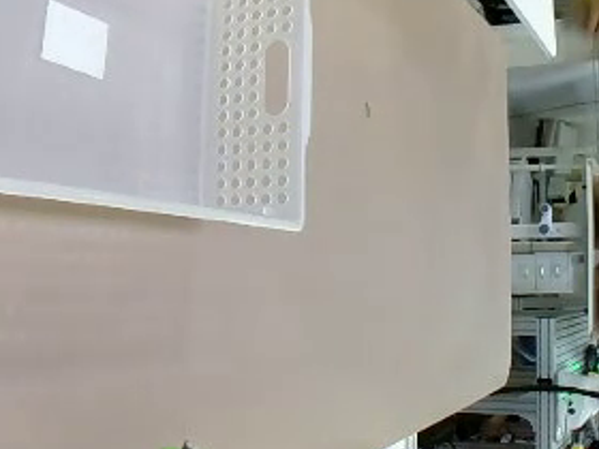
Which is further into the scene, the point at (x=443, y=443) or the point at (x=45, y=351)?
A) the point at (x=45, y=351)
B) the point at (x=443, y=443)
B) the point at (x=443, y=443)
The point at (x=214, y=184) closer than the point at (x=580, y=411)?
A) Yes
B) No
A) Yes
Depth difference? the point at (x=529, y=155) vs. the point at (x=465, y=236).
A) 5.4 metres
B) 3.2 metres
B) 3.2 metres
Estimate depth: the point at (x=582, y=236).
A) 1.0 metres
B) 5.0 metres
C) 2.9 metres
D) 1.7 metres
C) 2.9 metres
